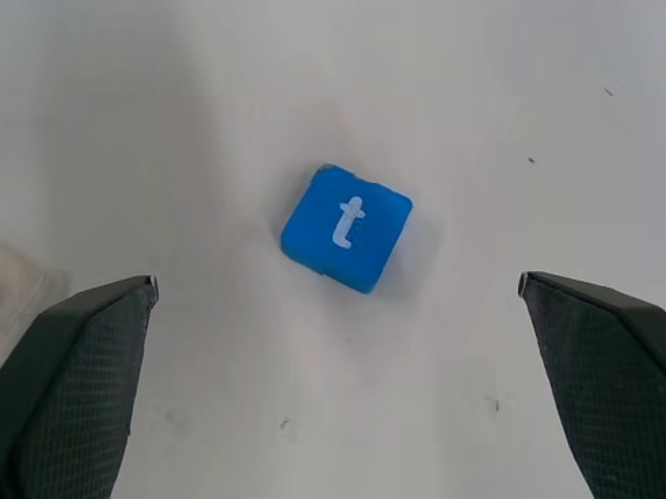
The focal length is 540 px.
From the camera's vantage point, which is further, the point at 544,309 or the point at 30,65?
the point at 30,65

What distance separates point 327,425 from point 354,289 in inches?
1.68

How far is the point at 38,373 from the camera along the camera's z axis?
0.063 m

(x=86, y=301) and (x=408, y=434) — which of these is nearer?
(x=86, y=301)

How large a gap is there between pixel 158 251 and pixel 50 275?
0.034 meters

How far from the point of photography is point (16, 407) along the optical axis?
0.195ft

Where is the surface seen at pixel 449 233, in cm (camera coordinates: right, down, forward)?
(3.8, -0.5, 17.7)

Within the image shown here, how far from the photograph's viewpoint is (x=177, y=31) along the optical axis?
0.690ft

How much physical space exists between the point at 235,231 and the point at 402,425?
0.264 feet

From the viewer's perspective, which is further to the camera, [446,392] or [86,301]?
[446,392]

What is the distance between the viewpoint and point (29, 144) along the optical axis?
0.607 ft

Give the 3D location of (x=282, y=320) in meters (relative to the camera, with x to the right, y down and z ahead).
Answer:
(-0.016, 0.022, 0.166)

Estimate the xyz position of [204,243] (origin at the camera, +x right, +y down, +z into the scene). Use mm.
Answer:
(-42, -2, 175)

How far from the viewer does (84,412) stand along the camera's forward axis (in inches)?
2.75

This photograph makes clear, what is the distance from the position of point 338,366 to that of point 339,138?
3.18 inches

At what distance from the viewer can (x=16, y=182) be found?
0.584 ft

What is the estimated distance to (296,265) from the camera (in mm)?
174

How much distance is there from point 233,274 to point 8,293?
6.9 cm

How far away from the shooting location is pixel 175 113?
0.641 feet

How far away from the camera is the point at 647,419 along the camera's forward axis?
6.9 cm

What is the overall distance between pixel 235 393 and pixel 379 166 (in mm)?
90
